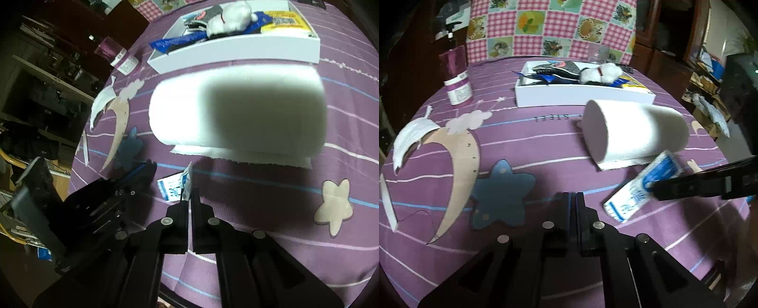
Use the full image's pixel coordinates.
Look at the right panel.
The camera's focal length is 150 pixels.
In this image, the depth of the white paper roll at column 635, row 130 is roughly 129 mm.
Seen from the camera, the white plush toy at column 602, row 72 lies at a depth of 224 mm.
Seen from the camera, the blue-and-white tissue pack at column 643, row 187 lies at a depth of 126 mm.
The actual distance between the white box at column 580, row 94 and the white plush toy at column 602, row 72 is close to 62 mm.
